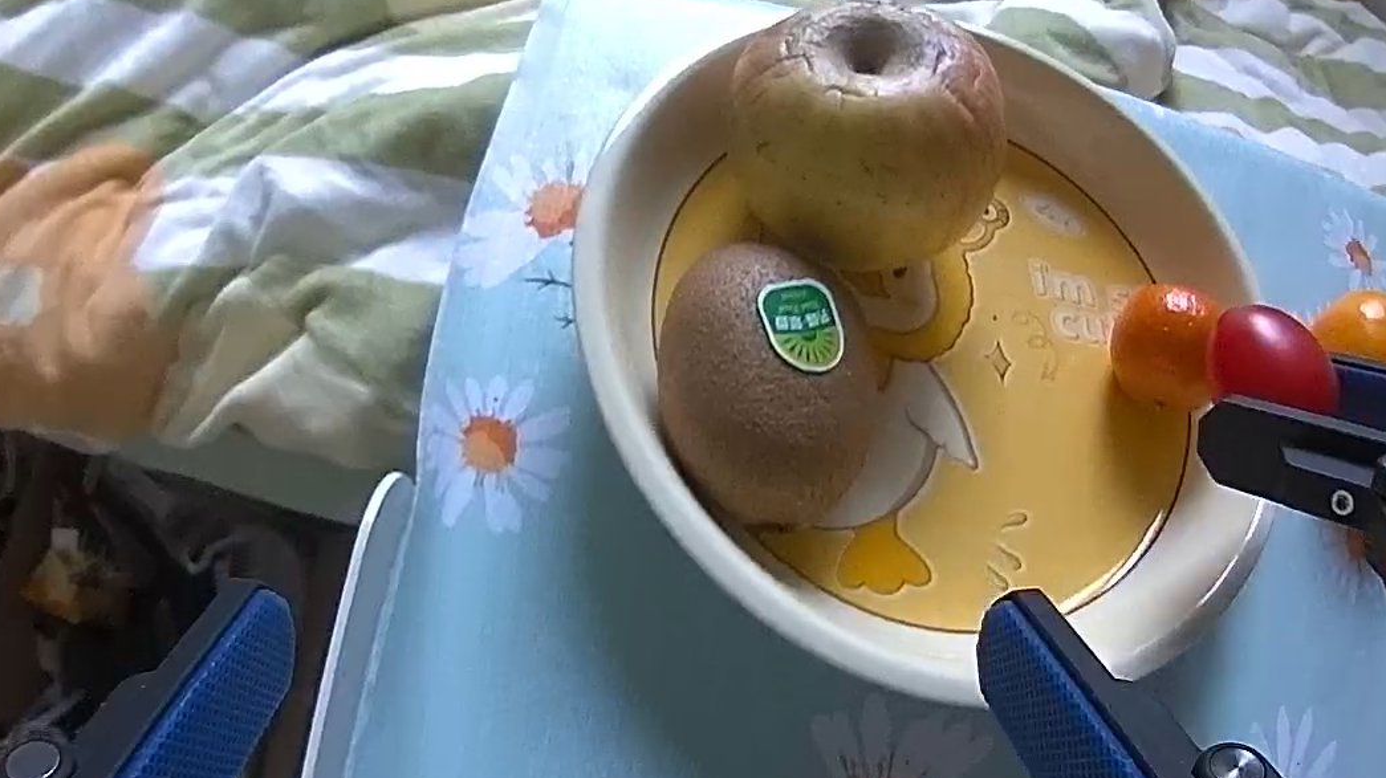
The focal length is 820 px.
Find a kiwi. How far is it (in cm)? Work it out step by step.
Location: (765, 410)
Opposite edges: (768, 245), (768, 525)
Apparent span = 525 - 245 = 280 px
True span ~ 6.0 cm
Depth = focal length * true span / apparent span = 820 * 6.0 / 280 = 17.6 cm
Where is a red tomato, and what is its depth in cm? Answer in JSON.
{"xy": [1267, 355], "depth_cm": 13.2}
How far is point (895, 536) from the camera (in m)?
0.185
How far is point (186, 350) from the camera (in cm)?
42.9
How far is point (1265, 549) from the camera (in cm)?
19.3
